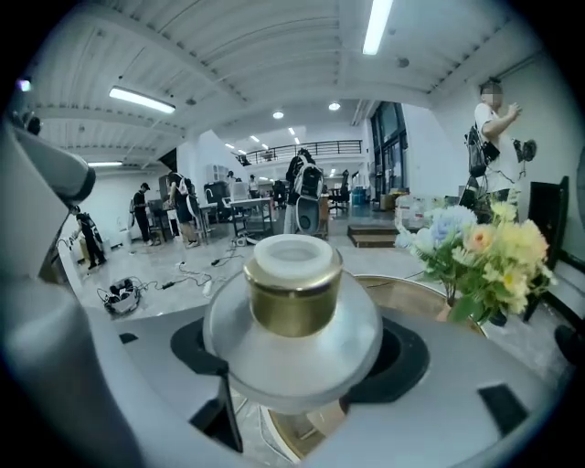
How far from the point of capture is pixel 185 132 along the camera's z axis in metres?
2.506

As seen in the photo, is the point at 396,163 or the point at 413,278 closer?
the point at 413,278

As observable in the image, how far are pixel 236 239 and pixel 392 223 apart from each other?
113.66 inches

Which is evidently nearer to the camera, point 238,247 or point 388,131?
point 238,247

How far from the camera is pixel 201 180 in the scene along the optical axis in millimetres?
3135

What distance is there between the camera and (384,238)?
6.214 feet

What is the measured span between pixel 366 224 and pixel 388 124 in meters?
4.910

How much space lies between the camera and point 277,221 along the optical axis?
9.180ft

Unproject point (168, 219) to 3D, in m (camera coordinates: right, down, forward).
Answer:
(-3.017, -0.315, 2.666)

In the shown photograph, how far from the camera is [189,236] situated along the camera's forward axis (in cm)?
241.3

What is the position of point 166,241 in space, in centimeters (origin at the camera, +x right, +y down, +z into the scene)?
(-333.6, 24.0, 288.7)

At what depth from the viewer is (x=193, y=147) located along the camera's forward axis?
104.29 inches

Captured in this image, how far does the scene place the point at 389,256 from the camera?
1.524 meters

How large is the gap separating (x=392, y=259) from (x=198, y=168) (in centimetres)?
442.6

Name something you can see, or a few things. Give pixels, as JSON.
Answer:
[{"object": "container", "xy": [292, 316]}]

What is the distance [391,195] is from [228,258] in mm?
4323

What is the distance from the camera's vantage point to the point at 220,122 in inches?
95.55

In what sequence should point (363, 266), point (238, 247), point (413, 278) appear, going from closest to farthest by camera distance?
point (413, 278)
point (363, 266)
point (238, 247)
